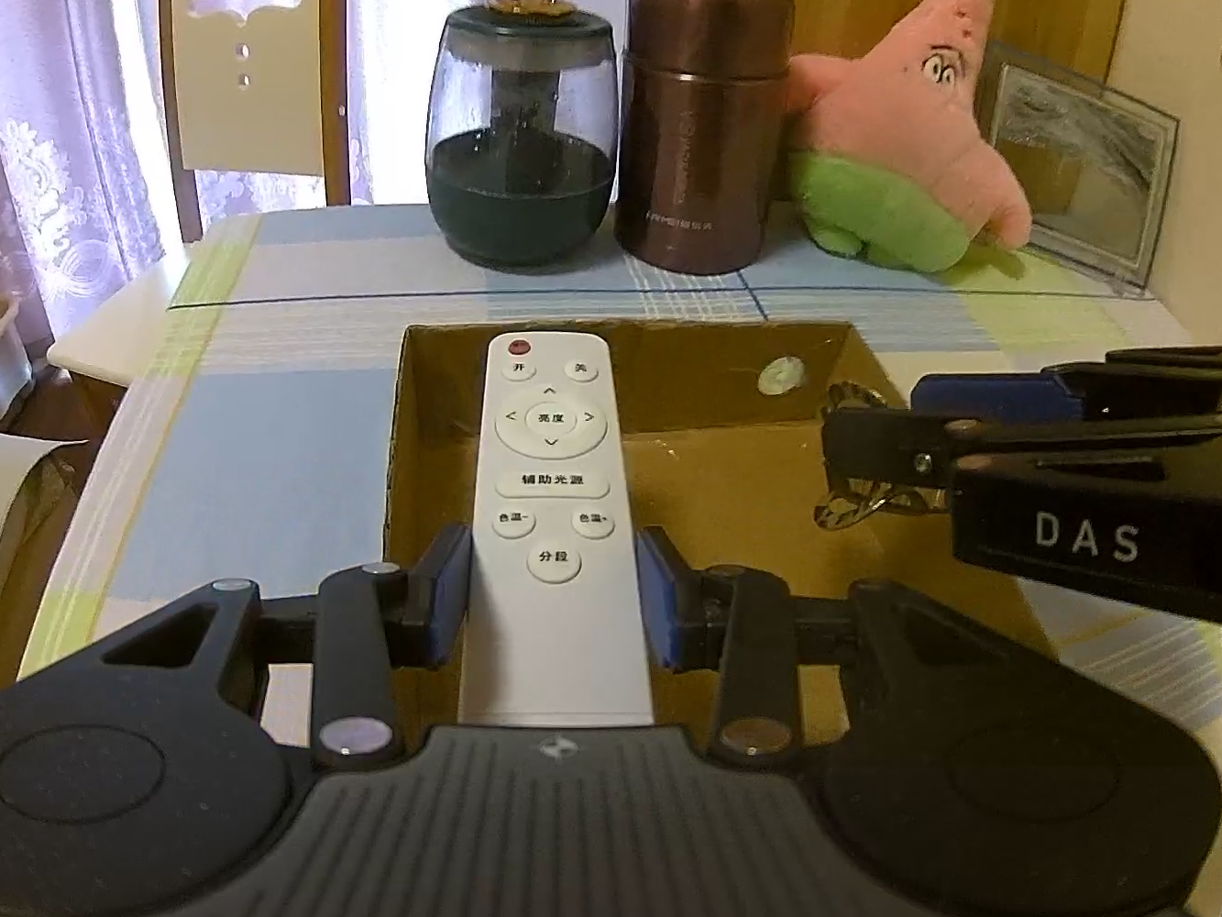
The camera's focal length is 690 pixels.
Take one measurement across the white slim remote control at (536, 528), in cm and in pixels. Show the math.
Actual size ≈ 3.6 cm
Edge pixels: (473, 528), (631, 528)
Size in pixels = 631 − 473 = 158 px
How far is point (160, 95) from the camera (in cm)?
106.2
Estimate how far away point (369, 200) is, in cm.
128.5
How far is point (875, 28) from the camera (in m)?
0.455
